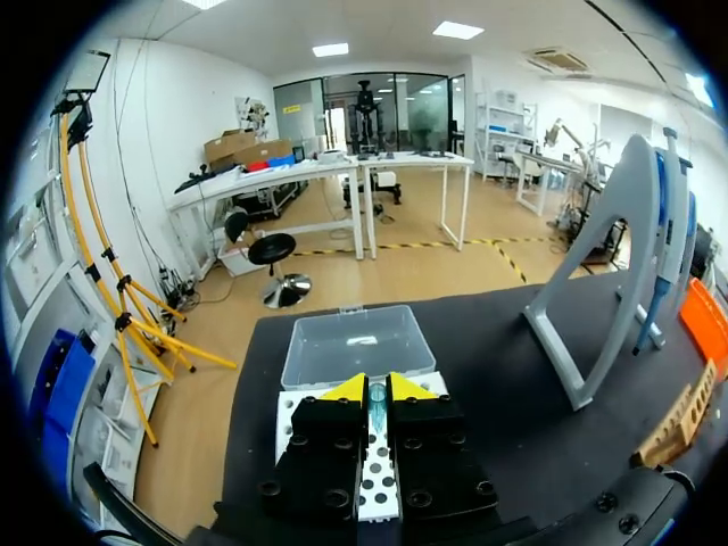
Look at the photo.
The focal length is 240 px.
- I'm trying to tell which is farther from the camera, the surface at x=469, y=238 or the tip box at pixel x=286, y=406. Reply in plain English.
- For the surface at x=469, y=238 versus the tip box at pixel x=286, y=406, the deeper object is the surface at x=469, y=238.
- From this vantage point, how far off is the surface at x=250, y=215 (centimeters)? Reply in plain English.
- Seen from the camera, the surface at x=250, y=215 lies at a depth of 262.4cm.
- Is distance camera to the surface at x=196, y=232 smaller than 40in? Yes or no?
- no
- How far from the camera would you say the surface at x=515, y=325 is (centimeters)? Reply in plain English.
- The camera sees the surface at x=515, y=325 at a depth of 28.8cm.
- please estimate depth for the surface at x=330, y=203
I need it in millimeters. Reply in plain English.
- The depth of the surface at x=330, y=203 is 3011mm.
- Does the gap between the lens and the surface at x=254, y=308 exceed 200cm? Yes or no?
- no
